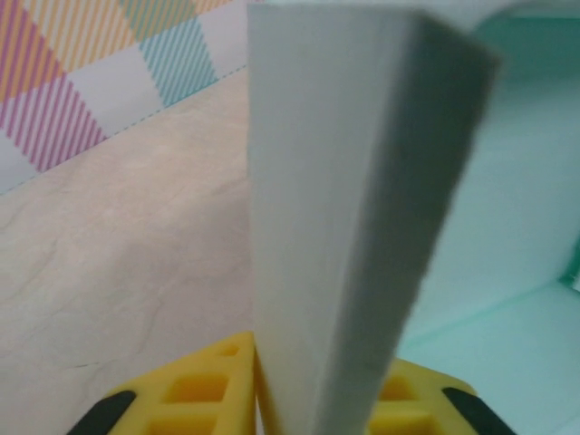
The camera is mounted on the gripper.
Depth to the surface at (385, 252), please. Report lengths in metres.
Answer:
0.035 m
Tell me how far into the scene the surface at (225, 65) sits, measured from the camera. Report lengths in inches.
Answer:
20.3 in
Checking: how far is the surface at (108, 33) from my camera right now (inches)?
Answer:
15.6 in
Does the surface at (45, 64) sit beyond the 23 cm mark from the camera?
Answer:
yes
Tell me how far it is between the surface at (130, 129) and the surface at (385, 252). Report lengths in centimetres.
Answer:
47.4 cm
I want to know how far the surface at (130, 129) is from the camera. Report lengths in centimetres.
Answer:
44.7 cm
